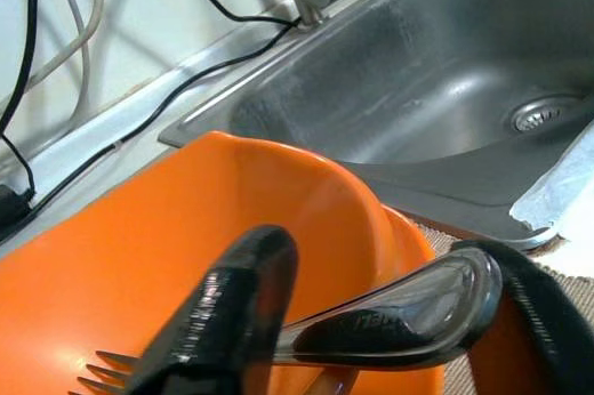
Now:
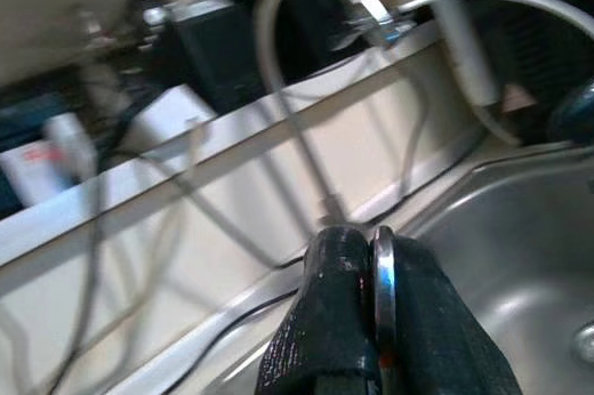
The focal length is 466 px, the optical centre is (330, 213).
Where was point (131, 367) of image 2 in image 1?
[90, 113]
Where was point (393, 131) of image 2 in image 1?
out of view
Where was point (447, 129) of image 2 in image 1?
out of view
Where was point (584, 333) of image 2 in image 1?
[522, 110]
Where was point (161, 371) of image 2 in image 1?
[120, 119]
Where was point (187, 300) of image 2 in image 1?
[142, 53]
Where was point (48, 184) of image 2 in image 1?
out of view
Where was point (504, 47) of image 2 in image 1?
out of view
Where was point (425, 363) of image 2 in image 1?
on the gripper
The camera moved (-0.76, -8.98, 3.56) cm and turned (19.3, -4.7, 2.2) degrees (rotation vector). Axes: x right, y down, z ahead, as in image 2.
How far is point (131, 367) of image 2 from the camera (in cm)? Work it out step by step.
In image 1: (90, 113)
Lens distortion: small
Corrected for the turn = (90, 113) rotated by (-19.3, 4.7, -2.2) degrees = (139, 281)
Parallax in y = 281 - 367 = -86 px
Pixels from centre = 281 - 213 = 68 px
Depth = (focal length * move down - pixels from centre * move ahead) / parallax = (466 * (-8.98) - 68 * 3.56) / (-86) = (-4184.68 - 242.08) / (-86) = -4426.76 / (-86) = 51.5 cm
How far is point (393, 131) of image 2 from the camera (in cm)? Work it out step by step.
In image 1: out of view, so can't triangulate
Estimated depth: about 75.2 cm
